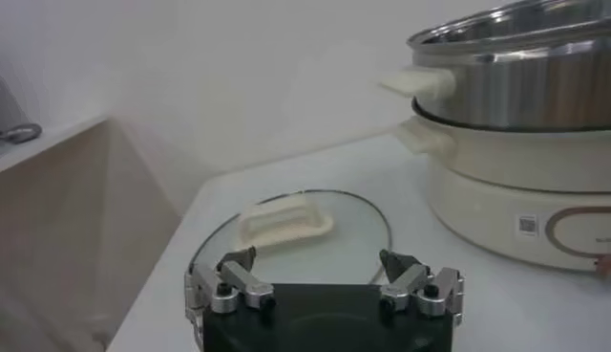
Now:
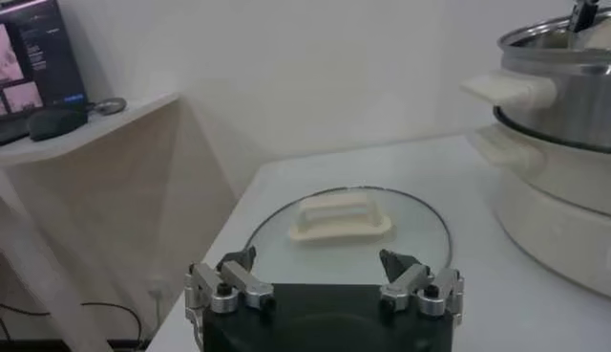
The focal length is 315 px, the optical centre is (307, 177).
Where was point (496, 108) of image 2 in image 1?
[414, 101]
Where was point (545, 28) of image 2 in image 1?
[446, 29]
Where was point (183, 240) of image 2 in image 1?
[127, 271]
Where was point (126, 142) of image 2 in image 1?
[48, 171]
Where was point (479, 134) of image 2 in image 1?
[402, 127]
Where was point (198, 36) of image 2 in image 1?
[120, 53]
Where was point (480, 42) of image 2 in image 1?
[400, 45]
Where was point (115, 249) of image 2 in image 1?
[45, 293]
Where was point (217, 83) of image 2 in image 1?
[146, 101]
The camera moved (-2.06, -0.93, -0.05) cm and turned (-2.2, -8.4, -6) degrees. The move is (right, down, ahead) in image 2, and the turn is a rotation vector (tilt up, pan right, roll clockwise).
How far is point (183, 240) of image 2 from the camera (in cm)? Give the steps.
In image 1: (127, 271)
Lens distortion: small
With the camera's turn undone = (127, 271) rotated by (2.2, 8.4, 6) degrees = (178, 237)
Parallax in x = 178 − 183 = -5 px, too small to triangulate
Estimated depth ≈ 95.8 cm
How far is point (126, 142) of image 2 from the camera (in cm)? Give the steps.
In image 1: (48, 171)
Lens distortion: small
With the camera's turn undone = (48, 171) rotated by (2.2, 8.4, 6) degrees = (119, 138)
Parallax in x = 119 − 126 = -7 px, too small to triangulate
Estimated depth ≈ 83.1 cm
